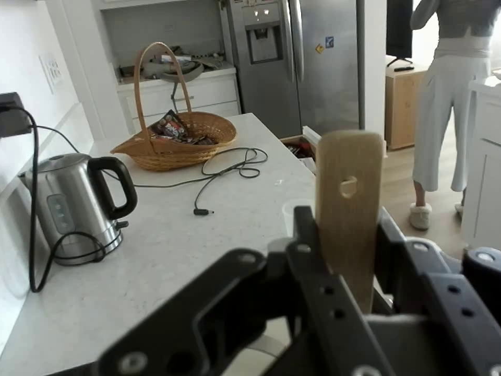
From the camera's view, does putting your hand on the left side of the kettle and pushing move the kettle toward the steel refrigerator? Yes
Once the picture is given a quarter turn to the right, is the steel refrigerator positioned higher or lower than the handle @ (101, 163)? Lower
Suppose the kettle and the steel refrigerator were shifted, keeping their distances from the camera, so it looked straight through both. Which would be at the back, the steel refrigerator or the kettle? The steel refrigerator
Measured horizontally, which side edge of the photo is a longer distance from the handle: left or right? Right
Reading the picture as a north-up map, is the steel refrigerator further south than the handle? No
